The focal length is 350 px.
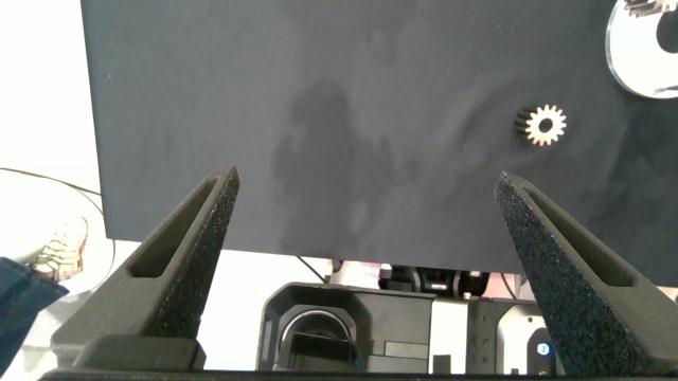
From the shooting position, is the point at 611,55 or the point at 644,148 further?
the point at 644,148

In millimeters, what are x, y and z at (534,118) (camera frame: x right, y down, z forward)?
(198, -73, 346)

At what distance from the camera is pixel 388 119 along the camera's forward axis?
36.8 cm

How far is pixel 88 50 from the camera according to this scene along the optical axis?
34.2 centimetres

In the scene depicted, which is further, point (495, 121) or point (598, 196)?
point (598, 196)

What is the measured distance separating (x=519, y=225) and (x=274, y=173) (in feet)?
0.998

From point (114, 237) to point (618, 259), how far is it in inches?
18.15

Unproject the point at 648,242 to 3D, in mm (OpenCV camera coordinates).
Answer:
(377, 64, 413)

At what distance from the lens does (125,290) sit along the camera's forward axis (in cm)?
7.1

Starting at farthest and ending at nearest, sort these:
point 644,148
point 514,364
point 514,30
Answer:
1. point 514,364
2. point 644,148
3. point 514,30

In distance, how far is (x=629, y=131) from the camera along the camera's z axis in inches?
14.79

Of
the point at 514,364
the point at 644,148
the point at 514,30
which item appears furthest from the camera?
the point at 514,364

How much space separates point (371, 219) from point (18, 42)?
1.350 ft

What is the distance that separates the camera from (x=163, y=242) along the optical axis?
0.086 m

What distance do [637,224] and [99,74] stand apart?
62.6cm

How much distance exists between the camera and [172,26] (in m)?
0.338

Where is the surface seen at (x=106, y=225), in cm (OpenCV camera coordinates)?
(-27.0, 4.2, 39.6)

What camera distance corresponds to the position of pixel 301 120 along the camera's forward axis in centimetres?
36.7

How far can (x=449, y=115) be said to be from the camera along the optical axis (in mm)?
368

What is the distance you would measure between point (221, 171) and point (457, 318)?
17.85 inches

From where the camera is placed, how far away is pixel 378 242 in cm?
40.9

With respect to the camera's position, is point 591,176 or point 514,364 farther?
point 514,364

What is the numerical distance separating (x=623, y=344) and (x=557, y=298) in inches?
0.85
